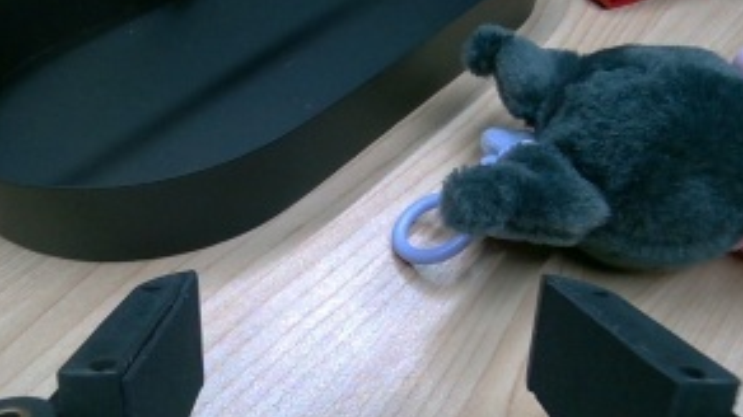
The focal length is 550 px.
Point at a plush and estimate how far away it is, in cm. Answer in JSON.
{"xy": [639, 181], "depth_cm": 13.5}
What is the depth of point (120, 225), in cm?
15.9
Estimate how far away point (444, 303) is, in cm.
15.8
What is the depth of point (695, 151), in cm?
13.2
